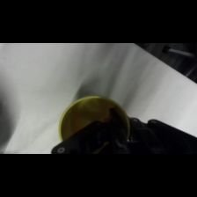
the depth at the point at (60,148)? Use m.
about 0.082 meters
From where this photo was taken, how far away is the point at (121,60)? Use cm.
about 19.2 centimeters
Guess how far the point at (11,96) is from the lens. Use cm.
about 17.0 centimeters
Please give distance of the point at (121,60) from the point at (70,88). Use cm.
about 10.5 centimeters
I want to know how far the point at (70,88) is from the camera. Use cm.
about 18.4 centimeters
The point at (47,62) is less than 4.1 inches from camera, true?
no
